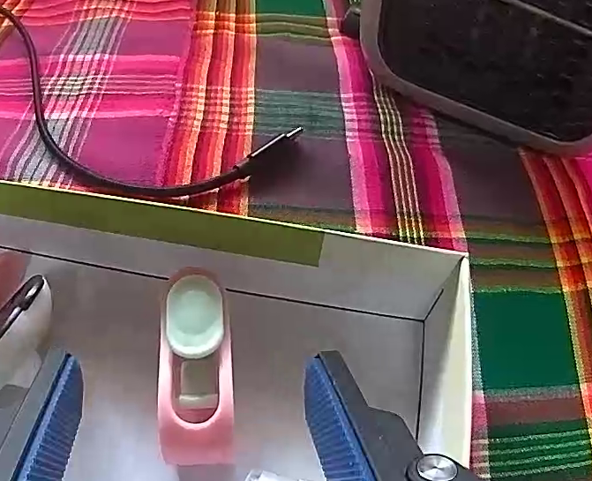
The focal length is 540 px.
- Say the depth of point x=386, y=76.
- 213 millimeters
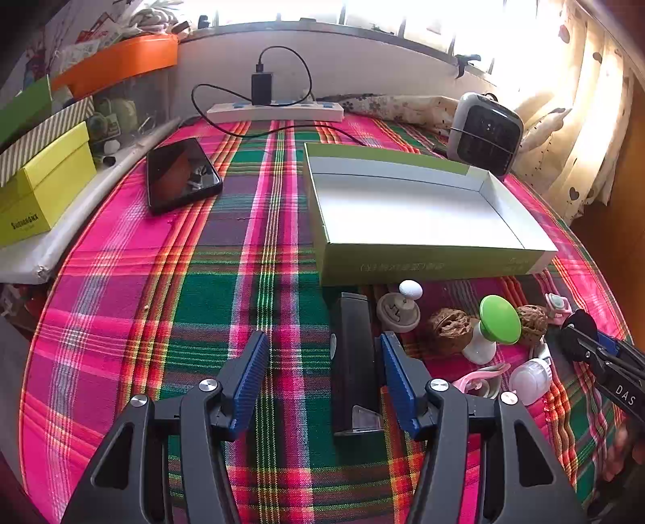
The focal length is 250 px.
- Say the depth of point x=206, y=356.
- 116 millimeters
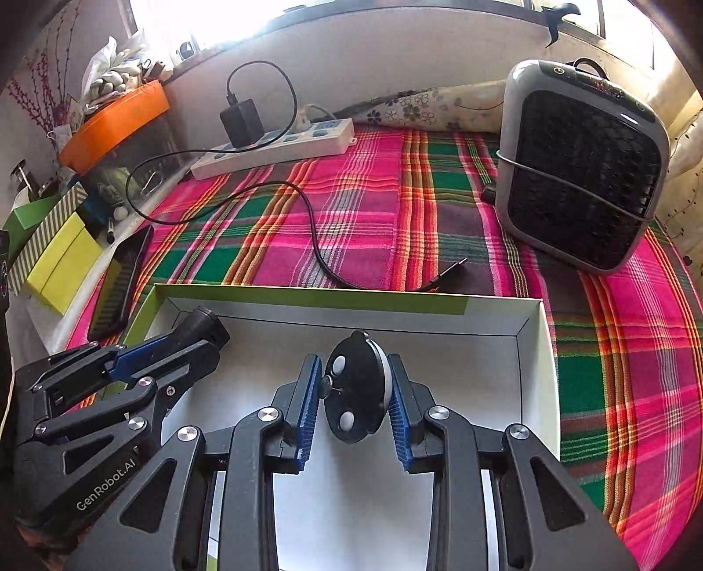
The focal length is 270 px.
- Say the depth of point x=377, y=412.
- 91 millimeters
